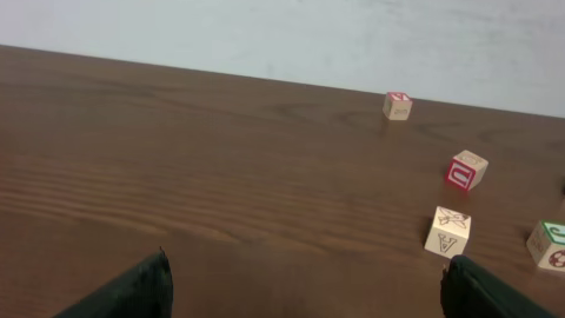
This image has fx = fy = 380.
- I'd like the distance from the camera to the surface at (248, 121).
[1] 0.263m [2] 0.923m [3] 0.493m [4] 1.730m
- [3] 0.493m
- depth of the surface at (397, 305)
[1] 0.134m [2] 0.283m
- [2] 0.283m
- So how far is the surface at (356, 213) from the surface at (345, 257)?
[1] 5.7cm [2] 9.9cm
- [1] 5.7cm
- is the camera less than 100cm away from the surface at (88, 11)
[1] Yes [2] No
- [1] Yes
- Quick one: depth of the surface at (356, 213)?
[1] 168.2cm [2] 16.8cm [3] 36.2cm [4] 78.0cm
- [3] 36.2cm
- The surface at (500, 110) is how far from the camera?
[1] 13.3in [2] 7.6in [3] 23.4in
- [3] 23.4in
